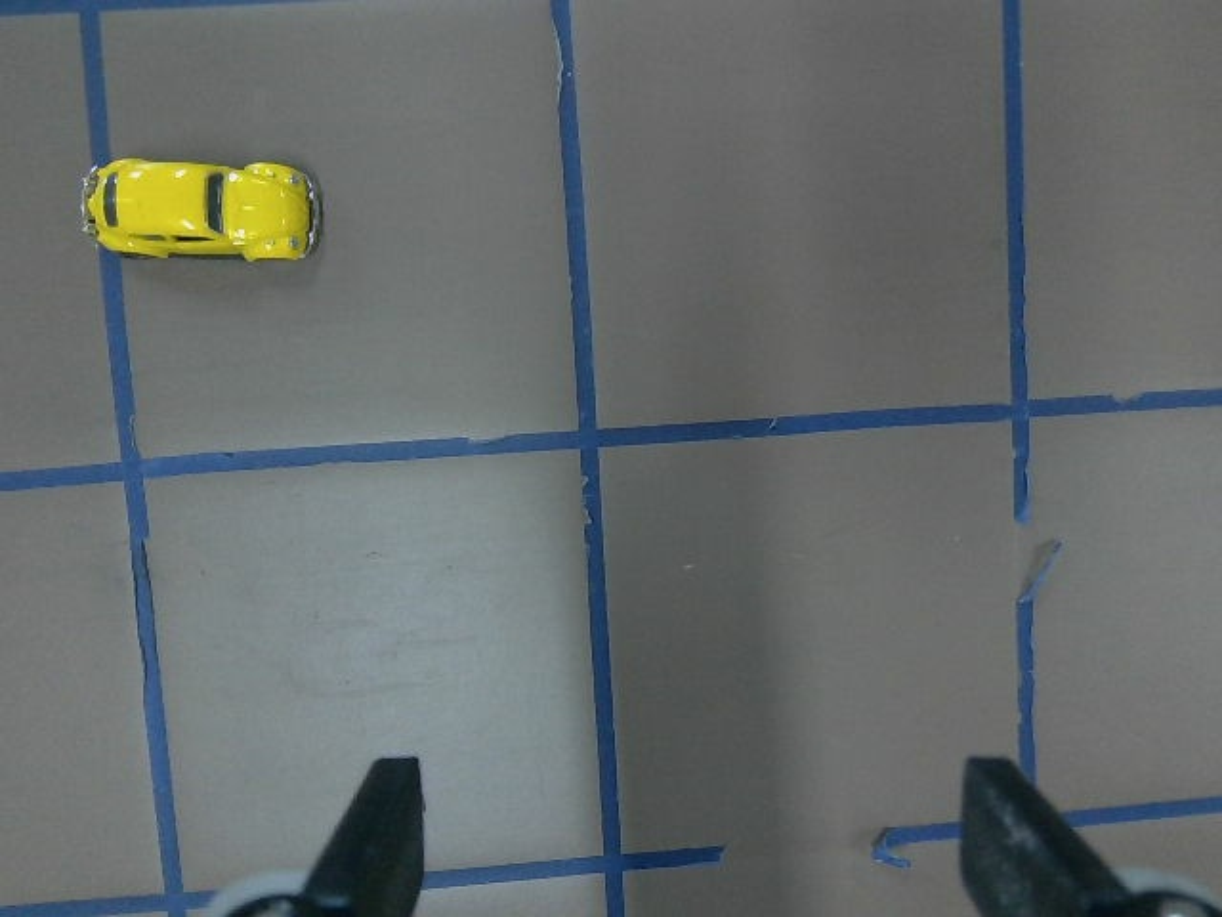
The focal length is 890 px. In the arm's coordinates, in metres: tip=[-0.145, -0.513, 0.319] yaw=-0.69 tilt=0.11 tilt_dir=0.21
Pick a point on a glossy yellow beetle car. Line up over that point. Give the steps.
Glossy yellow beetle car: at (146, 209)
Going straight down, the gripper lands at: (602, 552)
Error right in the picture ~ -0.220 m
Error up in the picture ~ 0.179 m
Picture right, in the arm's axes = (cos(yaw), sin(yaw)) = (cos(-0.69), sin(-0.69)) = (0.771, -0.637)
Picture up, in the arm's axes = (-sin(yaw), cos(yaw)) = (0.637, 0.771)
Move = error right * picture right + error up * picture up = -0.220 * (0.771, -0.637) + 0.179 * (0.637, 0.771) = (-0.056, 0.278) m
Target = tip + move = (-0.145, -0.513) + (-0.056, 0.278) = (-0.201, -0.235) m
Length of the move = sqrt((-0.056)**2 + 0.278**2) = 0.284 m
Lined up before moving (within 0.02 m)? 0.284 >= 0.02, so no
